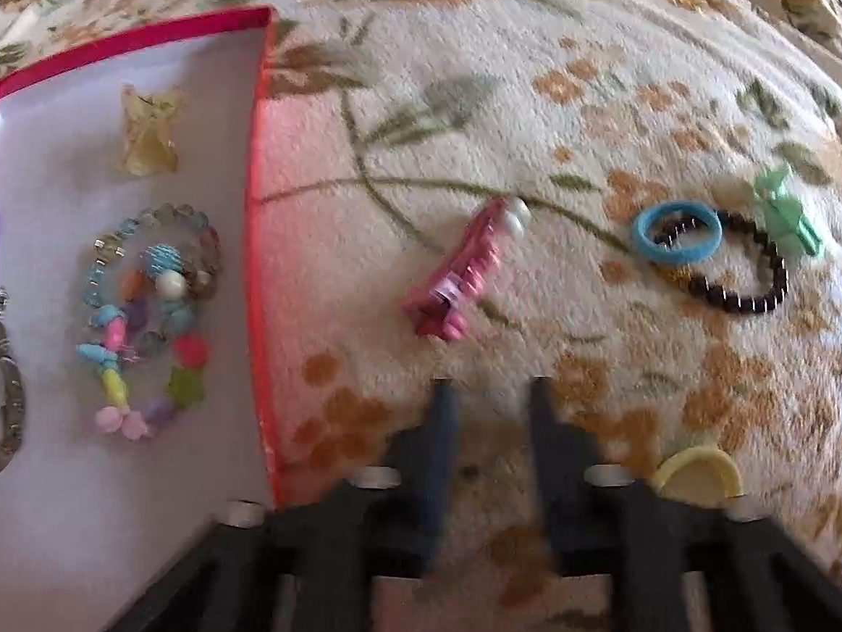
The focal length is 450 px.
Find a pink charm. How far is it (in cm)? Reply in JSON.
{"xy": [435, 304], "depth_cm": 14.7}
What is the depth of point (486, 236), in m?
0.16
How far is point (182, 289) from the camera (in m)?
0.12
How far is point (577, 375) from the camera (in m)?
0.15
